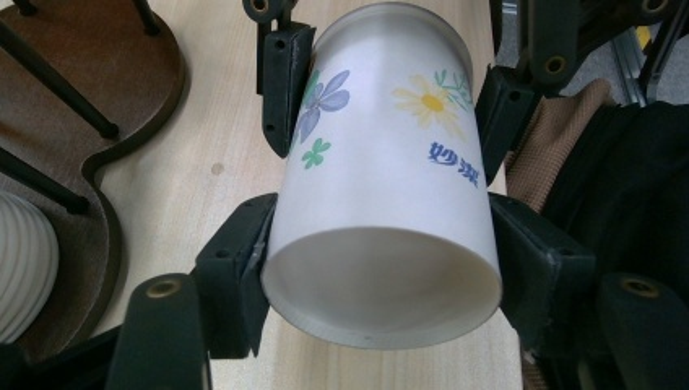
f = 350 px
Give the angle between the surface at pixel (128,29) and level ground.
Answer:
1°
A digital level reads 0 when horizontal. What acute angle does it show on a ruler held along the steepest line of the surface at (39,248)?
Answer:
89°
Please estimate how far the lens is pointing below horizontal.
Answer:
68°
